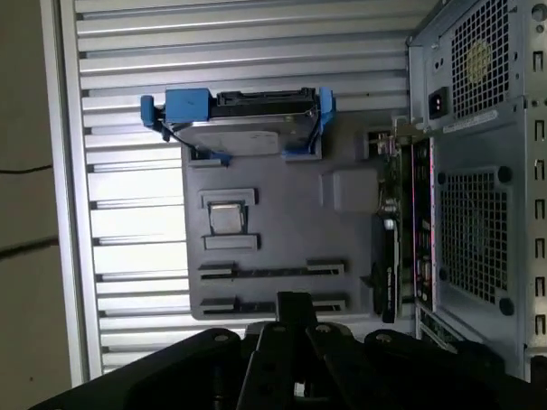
Range to the ram seen at (389, 247) (centimetres)? Digits only. Answer: 29.4
Quick check: how far is point (541, 150) from the ram seen at (389, 247) (centimetres)? Digits only. Answer: 12.8
How far away from the viewer does point (541, 150) sit (centimetres)? Digits only. Answer: 19.9
